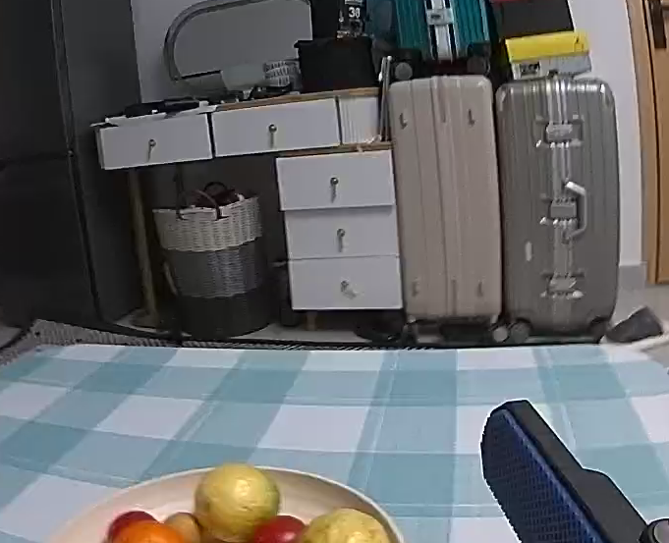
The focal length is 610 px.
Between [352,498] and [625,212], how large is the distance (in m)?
2.704

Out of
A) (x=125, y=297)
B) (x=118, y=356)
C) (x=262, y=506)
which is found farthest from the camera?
(x=125, y=297)

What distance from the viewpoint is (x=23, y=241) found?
260.4 cm

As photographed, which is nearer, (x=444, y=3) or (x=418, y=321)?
(x=444, y=3)

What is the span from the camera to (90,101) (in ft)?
8.146

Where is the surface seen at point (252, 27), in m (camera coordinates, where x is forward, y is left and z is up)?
(2.619, 0.353, 1.126)

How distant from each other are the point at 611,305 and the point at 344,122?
1.176 m

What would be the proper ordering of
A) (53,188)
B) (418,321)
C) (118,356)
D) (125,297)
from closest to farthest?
(118,356) < (418,321) < (53,188) < (125,297)

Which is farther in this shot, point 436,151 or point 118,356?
point 436,151

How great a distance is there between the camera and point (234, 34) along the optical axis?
104.36 inches

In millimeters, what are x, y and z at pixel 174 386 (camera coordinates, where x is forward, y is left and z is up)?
(627, 170, -125)

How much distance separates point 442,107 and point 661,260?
1.592m

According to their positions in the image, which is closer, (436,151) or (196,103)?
(436,151)

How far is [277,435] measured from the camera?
1.696 feet

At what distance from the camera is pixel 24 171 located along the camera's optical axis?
8.153 ft

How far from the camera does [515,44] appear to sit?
200.5 cm

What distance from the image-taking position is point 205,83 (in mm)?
2743

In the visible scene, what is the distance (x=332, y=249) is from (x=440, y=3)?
3.170 feet

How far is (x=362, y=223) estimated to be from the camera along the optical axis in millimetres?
2154

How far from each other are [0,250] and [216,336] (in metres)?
1.256

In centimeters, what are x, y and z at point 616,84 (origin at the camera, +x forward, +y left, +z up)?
(251.5, -134.8, 83.6)

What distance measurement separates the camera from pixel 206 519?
1.139 feet

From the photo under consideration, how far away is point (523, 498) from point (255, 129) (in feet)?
7.061
